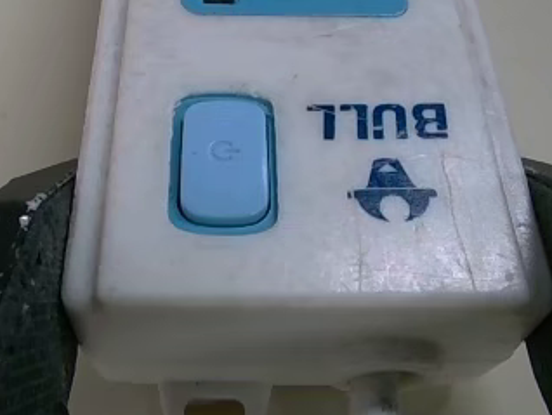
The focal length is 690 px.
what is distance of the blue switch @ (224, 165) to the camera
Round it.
8 centimeters.
